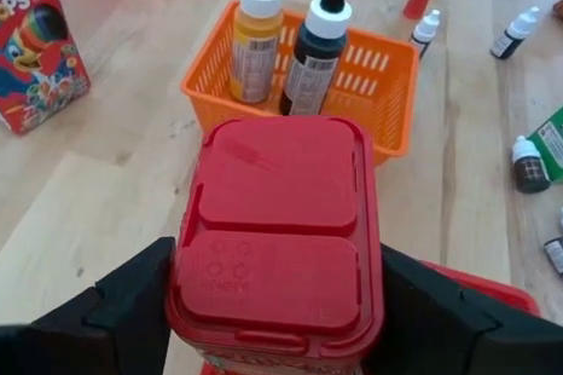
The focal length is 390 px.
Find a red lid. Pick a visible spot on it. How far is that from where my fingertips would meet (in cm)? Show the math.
Where the fingertips would meet: pixel (264, 250), depth ≈ 11.0 cm
Red lid: pixel (199, 311), depth ≈ 8.2 cm
Ahead = object depth - fingertip depth = 8.2 - 11.0 = -2.8 cm
Right of the fingertips ≈ -1.6 cm
Down from the fingertips ≈ 0.8 cm
Distance = sqrt(ahead^2 + right^2 + down^2) = sqrt((-2.8)^2 + (-1.6)^2 + 0.8^2) = 3.3 cm
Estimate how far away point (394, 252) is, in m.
0.093
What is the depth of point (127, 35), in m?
0.373
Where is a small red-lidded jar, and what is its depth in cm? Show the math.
Location: (274, 238)
Edge pixels: (173, 255), (381, 255)
Span in the image = 381 - 173 = 208 px
Actual span ≈ 4.7 cm
Depth = focal length * actual span / span in the image = 390 * 4.7 / 208 = 8.8 cm
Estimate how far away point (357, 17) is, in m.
0.404
